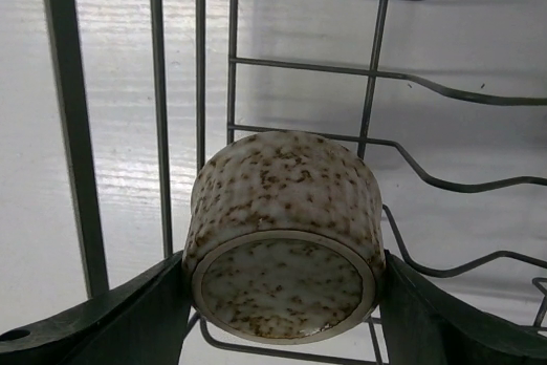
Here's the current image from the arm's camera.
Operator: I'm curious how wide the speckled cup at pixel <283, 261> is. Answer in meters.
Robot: About 0.059 m
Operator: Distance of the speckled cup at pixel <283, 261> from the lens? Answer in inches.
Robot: About 4.8 in
